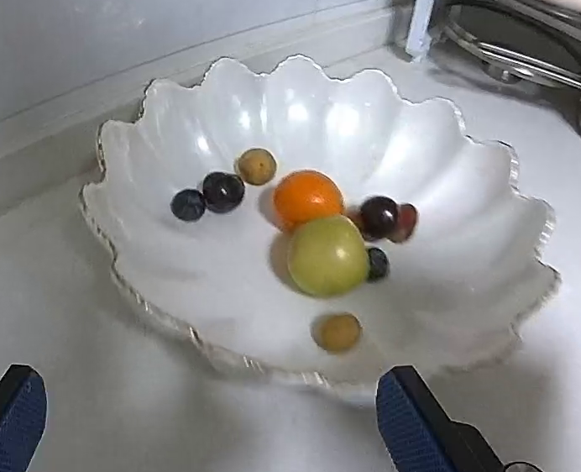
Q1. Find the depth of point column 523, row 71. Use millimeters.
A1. Close to 511 mm.

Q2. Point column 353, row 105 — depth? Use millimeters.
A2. Roughly 403 mm from the viewpoint.

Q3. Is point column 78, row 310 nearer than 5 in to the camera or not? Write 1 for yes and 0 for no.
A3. 0

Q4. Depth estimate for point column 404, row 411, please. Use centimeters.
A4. The depth is 10.0 cm.

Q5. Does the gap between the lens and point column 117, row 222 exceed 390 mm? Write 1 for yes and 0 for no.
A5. 0

